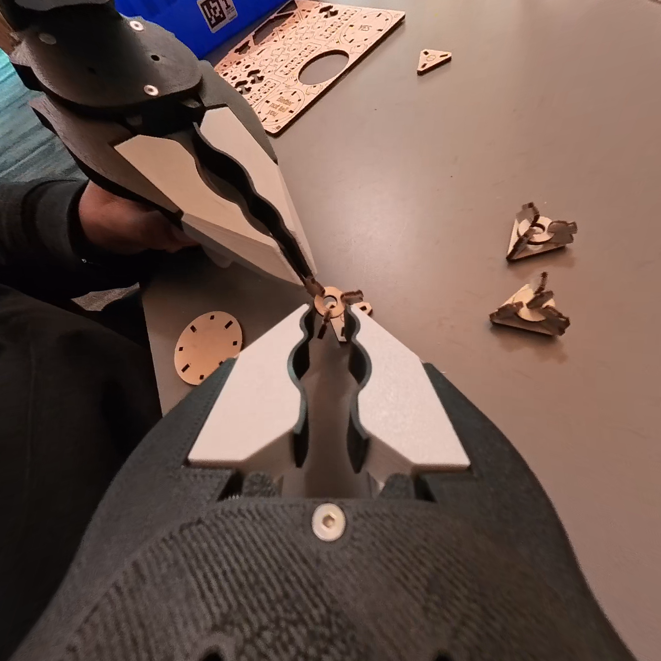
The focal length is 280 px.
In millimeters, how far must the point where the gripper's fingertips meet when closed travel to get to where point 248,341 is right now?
69

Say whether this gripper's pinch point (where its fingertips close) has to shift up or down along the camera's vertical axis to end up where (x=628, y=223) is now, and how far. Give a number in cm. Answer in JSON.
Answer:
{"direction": "up", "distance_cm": 4.3}

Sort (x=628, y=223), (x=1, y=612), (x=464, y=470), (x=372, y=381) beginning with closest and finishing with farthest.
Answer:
(x=464, y=470), (x=372, y=381), (x=1, y=612), (x=628, y=223)

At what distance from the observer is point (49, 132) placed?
2292mm

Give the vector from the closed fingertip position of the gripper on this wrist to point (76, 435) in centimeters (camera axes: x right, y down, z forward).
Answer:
(-15.3, 7.7, 1.4)

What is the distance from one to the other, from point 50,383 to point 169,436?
173mm

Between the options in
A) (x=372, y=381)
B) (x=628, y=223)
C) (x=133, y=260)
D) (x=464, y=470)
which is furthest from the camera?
(x=133, y=260)

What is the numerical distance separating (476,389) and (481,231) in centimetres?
9.8

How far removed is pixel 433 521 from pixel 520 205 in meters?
0.19

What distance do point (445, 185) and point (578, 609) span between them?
0.685 feet

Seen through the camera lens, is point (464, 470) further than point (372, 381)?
No

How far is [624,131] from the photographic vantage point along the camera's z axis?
6.65 inches

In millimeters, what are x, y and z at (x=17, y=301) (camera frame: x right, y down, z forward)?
(-229, -21, 203)

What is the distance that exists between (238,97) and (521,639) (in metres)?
0.22

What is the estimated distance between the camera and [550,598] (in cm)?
4.1

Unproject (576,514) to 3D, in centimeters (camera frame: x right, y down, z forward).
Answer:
(10.0, 7.5, 11.3)

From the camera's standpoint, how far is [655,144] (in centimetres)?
16.1

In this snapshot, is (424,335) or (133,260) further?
(133,260)

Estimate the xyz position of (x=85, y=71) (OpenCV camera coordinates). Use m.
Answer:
(-0.108, -0.115, 0.123)

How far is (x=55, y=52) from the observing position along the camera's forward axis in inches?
4.75

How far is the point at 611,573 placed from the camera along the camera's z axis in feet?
0.34

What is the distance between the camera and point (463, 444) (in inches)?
2.66

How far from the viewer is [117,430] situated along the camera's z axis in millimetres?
179

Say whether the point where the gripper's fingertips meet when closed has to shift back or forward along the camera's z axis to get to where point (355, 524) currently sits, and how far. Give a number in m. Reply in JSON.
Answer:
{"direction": "back", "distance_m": 0.103}

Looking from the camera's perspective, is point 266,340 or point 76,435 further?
point 76,435

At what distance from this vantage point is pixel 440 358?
5.90 inches

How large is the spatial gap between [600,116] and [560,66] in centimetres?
5.9
